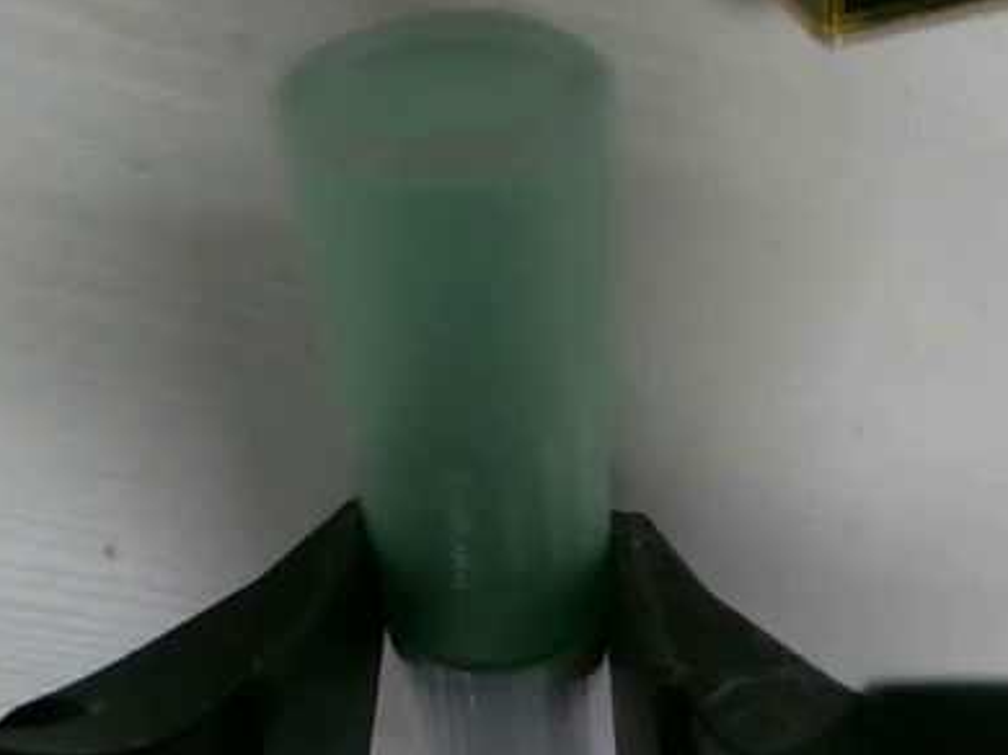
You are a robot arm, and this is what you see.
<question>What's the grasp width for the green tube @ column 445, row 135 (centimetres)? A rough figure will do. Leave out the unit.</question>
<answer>3</answer>
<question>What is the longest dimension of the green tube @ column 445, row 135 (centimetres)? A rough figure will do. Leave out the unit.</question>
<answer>8</answer>
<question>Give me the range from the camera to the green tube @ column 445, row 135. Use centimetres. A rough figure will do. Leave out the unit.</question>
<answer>9</answer>
